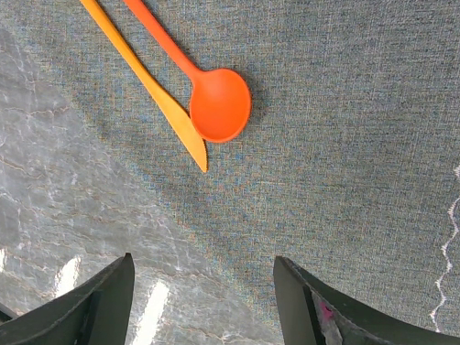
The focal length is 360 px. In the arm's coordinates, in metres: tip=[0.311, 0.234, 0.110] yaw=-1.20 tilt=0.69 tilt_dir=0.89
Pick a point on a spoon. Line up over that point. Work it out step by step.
Spoon: pixel (221, 94)
Spot straight below the gripper: (260, 207)
Offset right in the picture ≈ -0.022 m
Offset up in the picture ≈ 0.070 m
Picture right, in the arm's axes = (cos(yaw), sin(yaw)) = (cos(-1.20), sin(-1.20)) = (0.362, -0.932)
Picture up, in the arm's axes = (-sin(yaw), cos(yaw)) = (0.932, 0.362)
Move = offset right · picture right + offset up · picture up = -0.022 · (0.362, -0.932) + 0.070 · (0.932, 0.362) = (0.057, 0.046) m
New position = tip + move = (0.311, 0.234) + (0.057, 0.046) = (0.368, 0.280) m
Length of the move = √(0.057² + 0.046²) = 0.073 m
Lined up already (within 0.02 m)? 0.073 ≥ 0.02, so no
